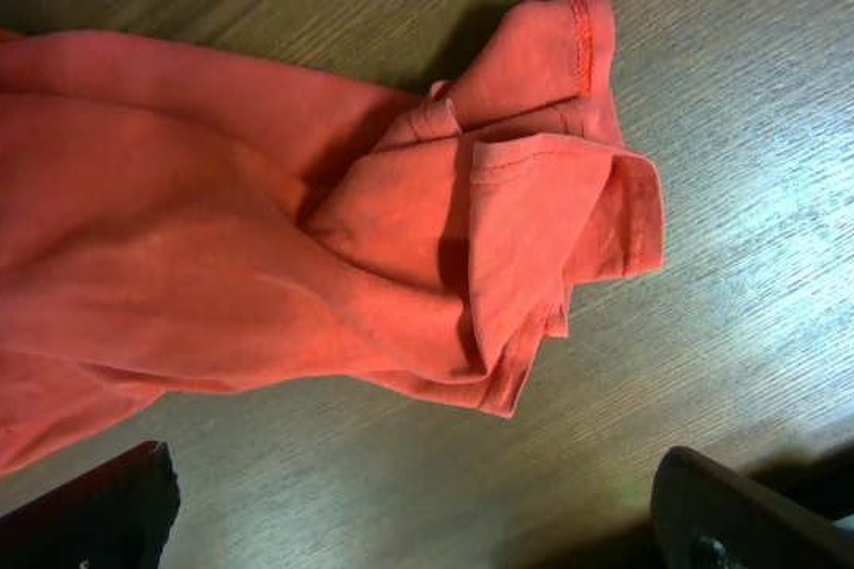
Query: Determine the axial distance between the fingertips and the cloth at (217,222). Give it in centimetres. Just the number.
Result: 13.5
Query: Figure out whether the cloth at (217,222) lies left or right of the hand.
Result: left
